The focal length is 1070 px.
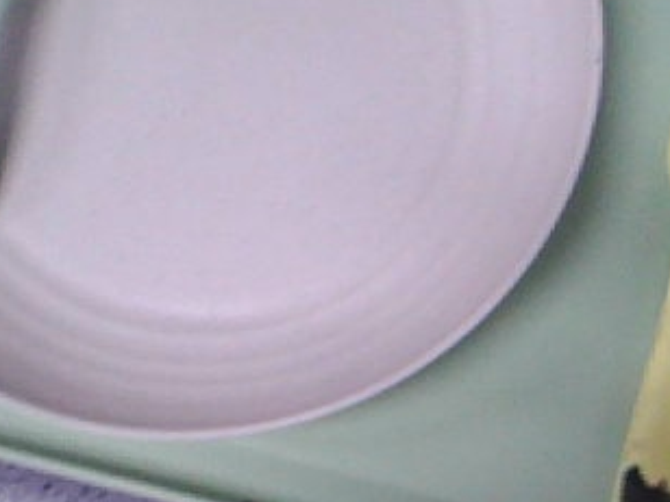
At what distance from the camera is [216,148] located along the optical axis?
320 millimetres

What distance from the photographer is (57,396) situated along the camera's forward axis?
28.7 centimetres

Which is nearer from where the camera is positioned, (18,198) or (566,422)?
(566,422)

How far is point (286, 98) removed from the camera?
12.66 inches

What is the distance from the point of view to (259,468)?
0.302 m

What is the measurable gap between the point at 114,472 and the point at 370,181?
11.0cm

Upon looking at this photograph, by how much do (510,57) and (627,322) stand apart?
8.6 cm

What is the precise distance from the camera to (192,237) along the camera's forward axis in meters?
0.317

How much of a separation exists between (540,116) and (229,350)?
11.1 cm

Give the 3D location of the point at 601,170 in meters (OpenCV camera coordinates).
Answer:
(0.078, -0.024, 0.310)

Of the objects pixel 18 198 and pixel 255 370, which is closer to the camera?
pixel 255 370

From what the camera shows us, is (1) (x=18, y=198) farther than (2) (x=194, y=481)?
Yes

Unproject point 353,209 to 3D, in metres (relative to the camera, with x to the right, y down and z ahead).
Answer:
(0.005, -0.012, 0.314)

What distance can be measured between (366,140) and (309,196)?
0.024 meters

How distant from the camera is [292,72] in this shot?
1.058 feet

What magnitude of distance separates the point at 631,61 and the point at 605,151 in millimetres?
28

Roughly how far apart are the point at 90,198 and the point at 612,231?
15.3cm

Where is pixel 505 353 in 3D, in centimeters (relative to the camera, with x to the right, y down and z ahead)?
(4.9, 2.9, 30.3)

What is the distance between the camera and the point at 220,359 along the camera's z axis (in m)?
0.304

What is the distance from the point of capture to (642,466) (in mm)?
288

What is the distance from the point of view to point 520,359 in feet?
0.991
